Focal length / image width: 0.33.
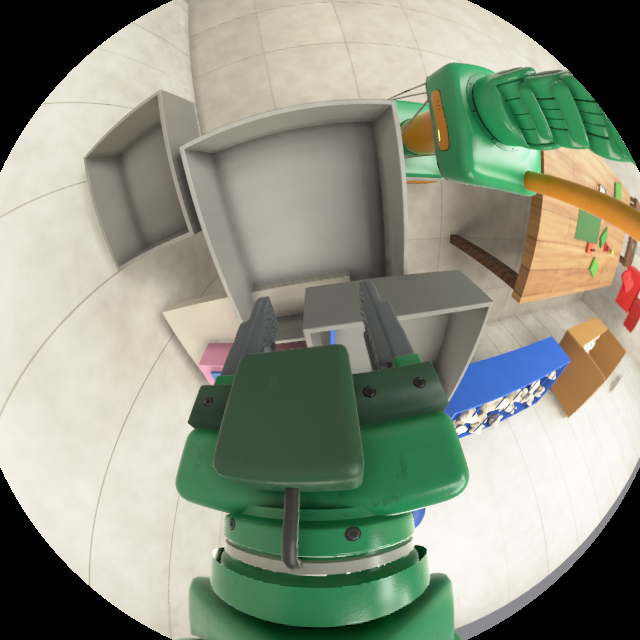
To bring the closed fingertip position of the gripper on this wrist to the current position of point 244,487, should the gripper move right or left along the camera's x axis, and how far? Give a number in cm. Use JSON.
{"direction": "left", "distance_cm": 1.9}

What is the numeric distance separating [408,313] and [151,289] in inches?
29.21

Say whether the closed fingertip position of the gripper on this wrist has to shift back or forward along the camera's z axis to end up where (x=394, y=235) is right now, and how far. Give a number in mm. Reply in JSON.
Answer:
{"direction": "forward", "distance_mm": 246}

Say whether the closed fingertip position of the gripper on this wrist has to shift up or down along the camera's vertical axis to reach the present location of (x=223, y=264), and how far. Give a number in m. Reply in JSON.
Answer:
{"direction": "up", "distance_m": 0.103}

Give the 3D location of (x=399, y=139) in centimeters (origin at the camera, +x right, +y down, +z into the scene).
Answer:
(13.1, -29.8, 24.4)

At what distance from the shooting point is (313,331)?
31.7 centimetres

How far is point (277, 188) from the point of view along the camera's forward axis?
40.5 cm

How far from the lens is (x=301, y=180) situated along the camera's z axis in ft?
1.300

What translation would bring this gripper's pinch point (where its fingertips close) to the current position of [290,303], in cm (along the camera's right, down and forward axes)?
(-7.5, -3.2, 40.0)

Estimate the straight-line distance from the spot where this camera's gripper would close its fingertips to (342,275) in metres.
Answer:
0.383

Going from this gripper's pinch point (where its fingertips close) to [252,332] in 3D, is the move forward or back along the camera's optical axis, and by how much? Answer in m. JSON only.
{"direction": "back", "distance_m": 0.038}

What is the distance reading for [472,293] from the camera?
315mm

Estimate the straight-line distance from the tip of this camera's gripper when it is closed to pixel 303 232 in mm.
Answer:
372

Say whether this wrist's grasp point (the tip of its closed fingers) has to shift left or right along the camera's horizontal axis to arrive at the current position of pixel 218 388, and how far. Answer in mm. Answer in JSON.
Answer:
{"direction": "left", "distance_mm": 38}

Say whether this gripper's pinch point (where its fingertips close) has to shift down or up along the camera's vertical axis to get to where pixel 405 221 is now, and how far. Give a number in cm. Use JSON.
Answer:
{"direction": "up", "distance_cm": 16.7}

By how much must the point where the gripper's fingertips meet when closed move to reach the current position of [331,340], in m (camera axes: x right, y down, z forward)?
(0.028, 0.057, 0.315)

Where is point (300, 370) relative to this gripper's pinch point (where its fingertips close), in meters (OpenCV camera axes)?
(-0.002, 0.024, -0.107)

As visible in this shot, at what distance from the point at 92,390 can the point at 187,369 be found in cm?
41.7

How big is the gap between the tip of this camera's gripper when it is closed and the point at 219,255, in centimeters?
32.4

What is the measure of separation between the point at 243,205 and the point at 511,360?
1282 millimetres
